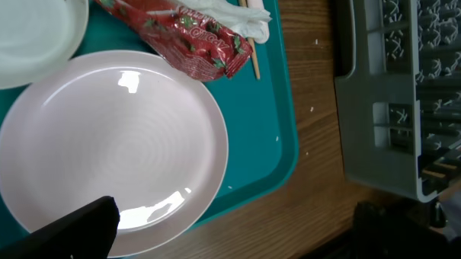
The end effector points straight at the red snack wrapper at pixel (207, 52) after shifting 2 centimetres left and 3 centimetres up.
The end effector points straight at the white bowl at pixel (40, 11) after shifting 15 centimetres left and 7 centimetres up.
In the pointing direction, the distance still to close between the jaws and the white bowl at pixel (40, 11) is 14 centimetres.
